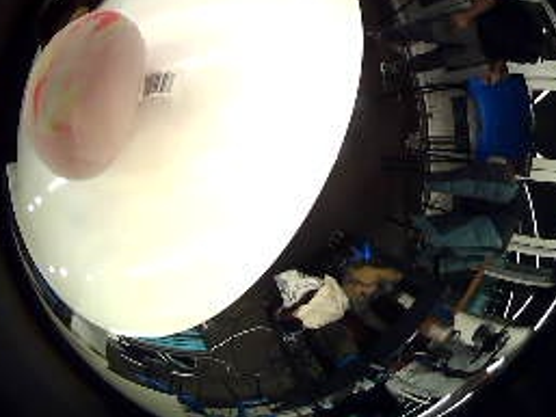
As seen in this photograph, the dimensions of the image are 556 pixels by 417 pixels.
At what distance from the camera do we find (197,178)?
12.8 centimetres

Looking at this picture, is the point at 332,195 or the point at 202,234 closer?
the point at 202,234

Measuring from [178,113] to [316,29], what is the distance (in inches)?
6.66

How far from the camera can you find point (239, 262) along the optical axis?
6.58 inches

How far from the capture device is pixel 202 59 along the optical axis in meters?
0.090

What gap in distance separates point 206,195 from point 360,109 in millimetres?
1256

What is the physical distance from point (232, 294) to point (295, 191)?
0.451ft

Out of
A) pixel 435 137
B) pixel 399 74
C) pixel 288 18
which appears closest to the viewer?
pixel 288 18

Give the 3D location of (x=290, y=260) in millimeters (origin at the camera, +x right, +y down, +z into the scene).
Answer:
(83, 363, 1142)

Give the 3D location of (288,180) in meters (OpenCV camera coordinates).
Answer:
(0.010, -0.026, 0.152)

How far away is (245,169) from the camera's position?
0.449 ft

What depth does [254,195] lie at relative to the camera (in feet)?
0.483

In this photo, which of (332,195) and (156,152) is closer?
(156,152)

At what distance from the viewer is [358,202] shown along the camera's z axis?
46.85 inches

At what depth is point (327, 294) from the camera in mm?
921

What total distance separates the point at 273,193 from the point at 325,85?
0.123 meters

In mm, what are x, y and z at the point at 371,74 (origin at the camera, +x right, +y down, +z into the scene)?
(759, -1043, 862)

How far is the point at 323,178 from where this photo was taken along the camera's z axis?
163mm

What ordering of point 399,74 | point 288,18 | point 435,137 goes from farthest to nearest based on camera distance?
point 435,137 > point 399,74 > point 288,18

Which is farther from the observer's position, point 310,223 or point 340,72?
point 310,223

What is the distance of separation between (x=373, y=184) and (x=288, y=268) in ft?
3.046

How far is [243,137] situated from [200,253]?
0.116 meters

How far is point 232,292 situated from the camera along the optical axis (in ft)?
0.587
